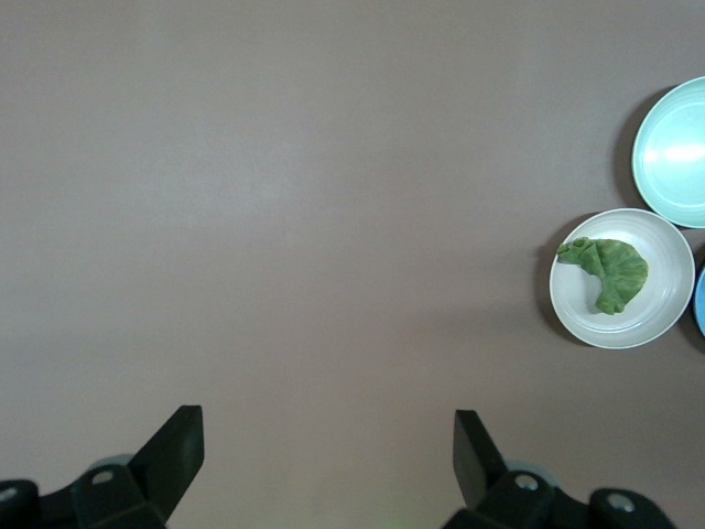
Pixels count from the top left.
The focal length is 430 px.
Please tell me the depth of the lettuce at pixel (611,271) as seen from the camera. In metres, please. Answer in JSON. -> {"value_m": 0.593}
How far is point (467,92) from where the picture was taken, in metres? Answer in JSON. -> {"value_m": 0.589}
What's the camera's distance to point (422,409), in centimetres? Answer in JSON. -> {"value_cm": 65.5}
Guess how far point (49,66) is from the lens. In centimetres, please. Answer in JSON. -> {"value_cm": 60.8}
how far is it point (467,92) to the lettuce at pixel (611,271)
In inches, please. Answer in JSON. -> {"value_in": 12.6}
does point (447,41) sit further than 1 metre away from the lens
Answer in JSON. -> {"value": false}
